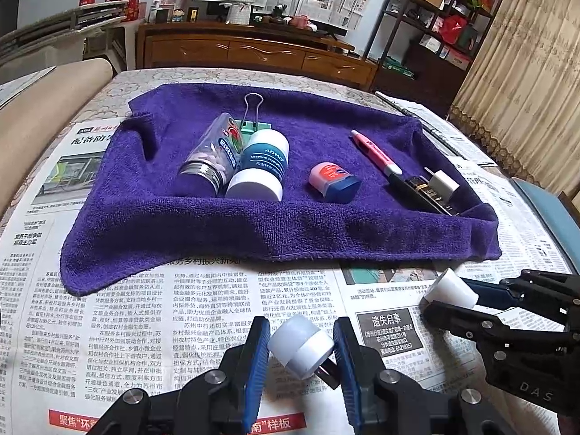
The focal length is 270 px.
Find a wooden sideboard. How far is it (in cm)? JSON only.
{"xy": [252, 52], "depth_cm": 151.9}
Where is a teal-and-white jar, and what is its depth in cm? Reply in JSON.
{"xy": [261, 166], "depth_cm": 16.4}
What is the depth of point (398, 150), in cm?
32.5
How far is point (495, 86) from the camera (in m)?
1.707
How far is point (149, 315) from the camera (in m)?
0.126
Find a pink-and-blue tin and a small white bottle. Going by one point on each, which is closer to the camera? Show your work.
Pink-and-blue tin: pixel (334, 182), depth ≈ 20.1 cm
Small white bottle: pixel (301, 347), depth ≈ 10.5 cm
Comparison: 10.5 < 20.1
Closer to the camera: small white bottle
